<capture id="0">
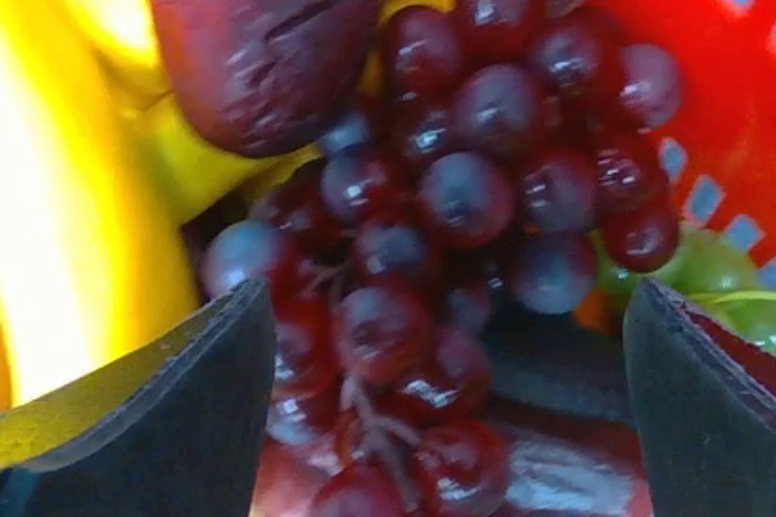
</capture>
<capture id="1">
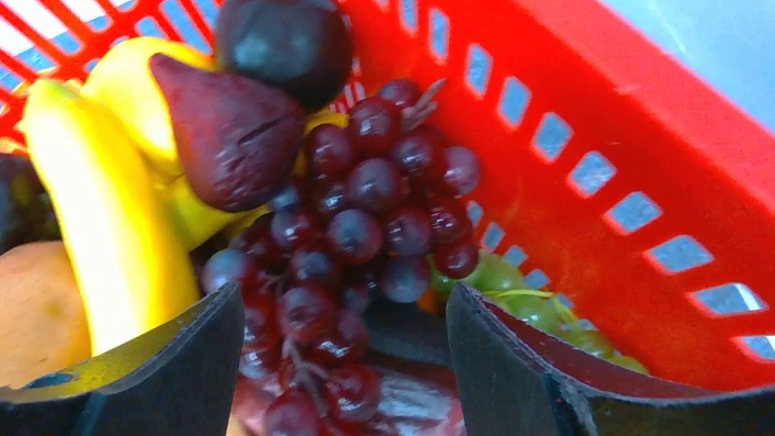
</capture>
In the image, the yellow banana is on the left.
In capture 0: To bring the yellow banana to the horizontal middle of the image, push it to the right.
